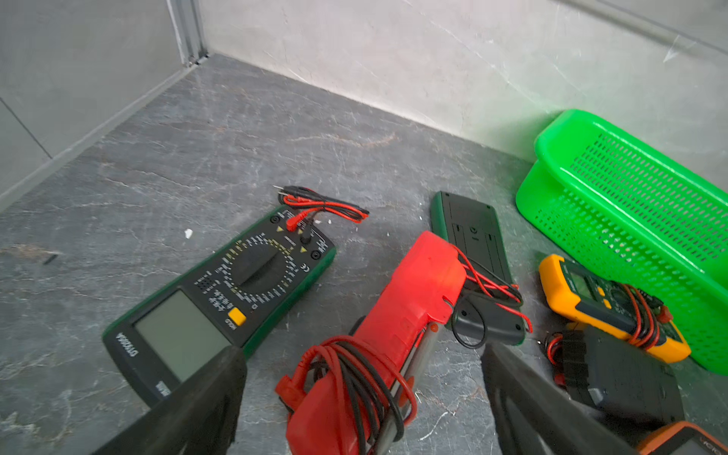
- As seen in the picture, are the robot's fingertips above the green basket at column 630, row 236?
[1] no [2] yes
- [1]
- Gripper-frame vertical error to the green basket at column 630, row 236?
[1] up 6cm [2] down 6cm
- [2]
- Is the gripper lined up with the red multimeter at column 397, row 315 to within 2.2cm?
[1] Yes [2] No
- [2]
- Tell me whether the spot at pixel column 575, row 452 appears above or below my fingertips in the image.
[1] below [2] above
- [1]
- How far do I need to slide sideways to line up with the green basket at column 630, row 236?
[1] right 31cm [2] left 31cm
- [1]
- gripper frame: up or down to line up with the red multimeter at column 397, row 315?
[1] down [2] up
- [1]
